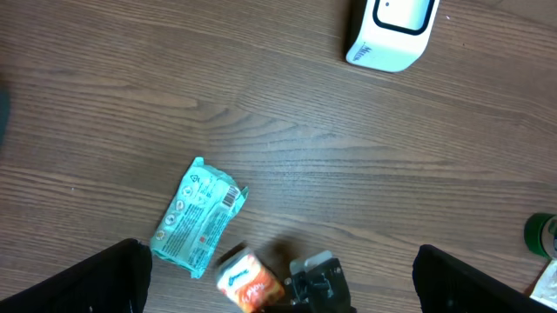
wrist-cam fingertip alignment to the orange packet near x=248, y=283 = 0.036 m to the left, 0.204 m down
jaw tip to the teal packet near x=210, y=198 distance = 0.252 m
forward reach from the jaw tips to the orange packet near x=248, y=283 = 0.158 m
